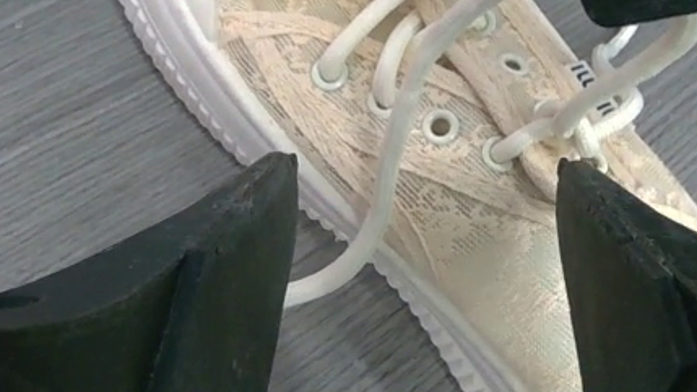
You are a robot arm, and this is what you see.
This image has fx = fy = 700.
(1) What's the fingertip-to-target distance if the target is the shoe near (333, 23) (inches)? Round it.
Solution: Approx. 2 inches
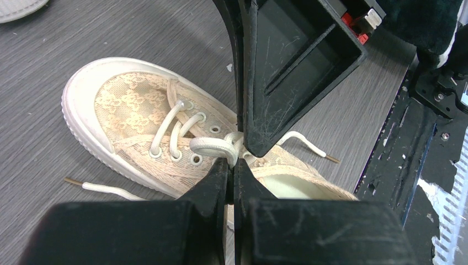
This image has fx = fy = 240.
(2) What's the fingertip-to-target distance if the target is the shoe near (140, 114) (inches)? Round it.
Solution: Approx. 4 inches
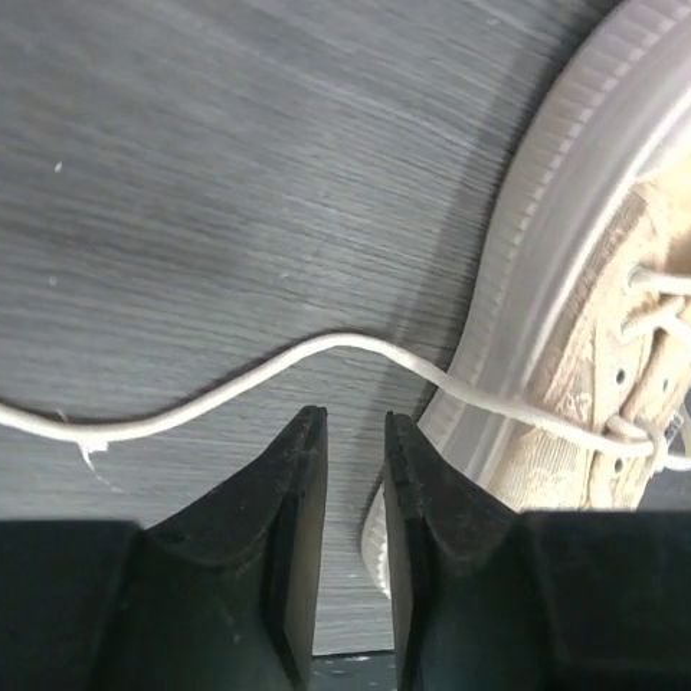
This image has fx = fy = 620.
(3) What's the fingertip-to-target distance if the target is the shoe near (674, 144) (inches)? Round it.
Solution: Approx. 5 inches
